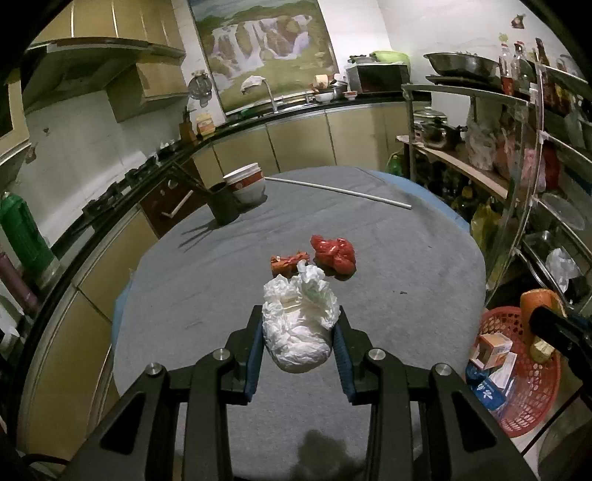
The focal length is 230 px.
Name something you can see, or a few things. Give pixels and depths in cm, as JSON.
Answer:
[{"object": "small twisted orange-red wrapper", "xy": [286, 262], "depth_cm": 39.6}, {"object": "grey tablecloth", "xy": [407, 259], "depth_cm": 36.0}, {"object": "crumpled white tissue wad", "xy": [298, 321], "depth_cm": 10.3}]

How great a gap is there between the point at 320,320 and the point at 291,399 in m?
0.200

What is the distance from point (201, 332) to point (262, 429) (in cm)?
19.8

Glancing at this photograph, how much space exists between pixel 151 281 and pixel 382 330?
1.779ft

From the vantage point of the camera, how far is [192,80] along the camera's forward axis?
1.498 m

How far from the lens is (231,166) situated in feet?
5.173

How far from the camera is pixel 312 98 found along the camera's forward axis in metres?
1.665

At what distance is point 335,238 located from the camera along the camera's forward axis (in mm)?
454

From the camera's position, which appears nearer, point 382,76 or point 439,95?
point 439,95

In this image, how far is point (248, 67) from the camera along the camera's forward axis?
4.930 ft

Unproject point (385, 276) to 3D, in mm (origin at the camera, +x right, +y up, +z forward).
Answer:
(146, -37, 346)

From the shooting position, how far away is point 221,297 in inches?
15.89

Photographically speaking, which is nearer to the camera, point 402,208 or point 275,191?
point 402,208

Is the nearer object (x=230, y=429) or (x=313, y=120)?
(x=230, y=429)

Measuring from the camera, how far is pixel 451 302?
0.271 metres

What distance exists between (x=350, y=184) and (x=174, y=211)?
2.483 ft

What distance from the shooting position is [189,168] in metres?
1.122

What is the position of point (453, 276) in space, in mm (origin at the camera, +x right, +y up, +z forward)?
(256, -37, 301)
